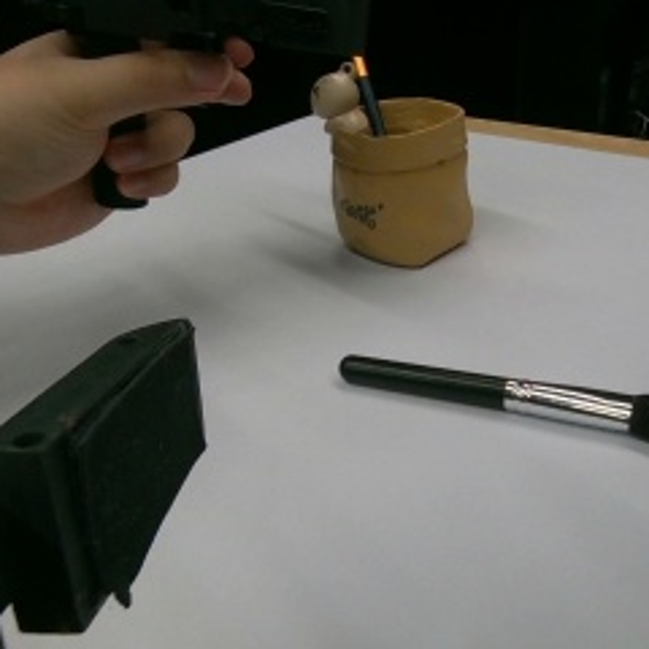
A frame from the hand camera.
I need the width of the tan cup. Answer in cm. 7.5
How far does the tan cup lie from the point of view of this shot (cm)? 31.8
